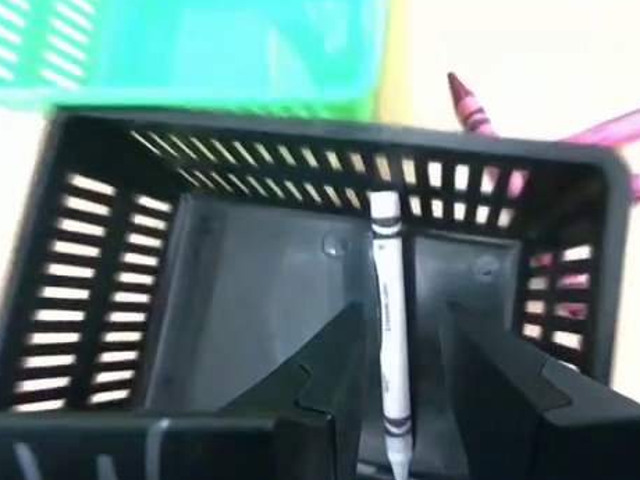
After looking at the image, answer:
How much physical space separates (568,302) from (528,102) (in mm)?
77

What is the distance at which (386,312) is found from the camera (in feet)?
0.44

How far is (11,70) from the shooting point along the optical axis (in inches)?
6.88

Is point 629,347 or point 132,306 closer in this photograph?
point 629,347

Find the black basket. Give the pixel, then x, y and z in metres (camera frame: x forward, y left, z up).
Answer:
[301,266], at (0.165, 0.006, -0.010)

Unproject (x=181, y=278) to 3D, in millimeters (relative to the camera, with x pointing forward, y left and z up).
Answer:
(179, 53, -15)

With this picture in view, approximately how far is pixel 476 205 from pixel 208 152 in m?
0.08

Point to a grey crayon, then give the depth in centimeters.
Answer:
(390,336), 13.3 centimeters

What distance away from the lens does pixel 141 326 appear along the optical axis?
0.17 metres

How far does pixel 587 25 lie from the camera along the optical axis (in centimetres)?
14.7

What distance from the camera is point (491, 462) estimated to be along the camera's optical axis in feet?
0.24

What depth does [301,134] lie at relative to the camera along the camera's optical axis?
0.385 ft

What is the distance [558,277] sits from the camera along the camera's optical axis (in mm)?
114

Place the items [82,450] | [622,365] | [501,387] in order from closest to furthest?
1. [82,450]
2. [501,387]
3. [622,365]

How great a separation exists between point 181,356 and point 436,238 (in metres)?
0.10

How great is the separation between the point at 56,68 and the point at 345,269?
0.464ft

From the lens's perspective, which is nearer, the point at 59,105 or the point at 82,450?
the point at 82,450

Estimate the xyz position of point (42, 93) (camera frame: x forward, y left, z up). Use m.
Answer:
(0.141, 0.081, 0.043)

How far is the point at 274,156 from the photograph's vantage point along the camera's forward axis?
13.3 cm
